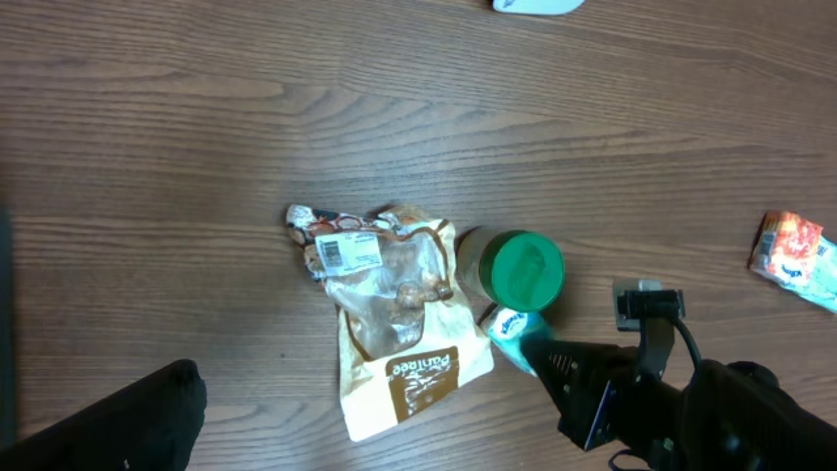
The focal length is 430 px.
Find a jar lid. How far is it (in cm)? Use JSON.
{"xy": [521, 262], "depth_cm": 34.1}
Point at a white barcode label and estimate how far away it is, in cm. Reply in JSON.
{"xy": [347, 249], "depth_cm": 34.6}
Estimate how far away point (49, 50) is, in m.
0.32
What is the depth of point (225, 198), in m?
0.36
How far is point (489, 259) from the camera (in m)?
0.34
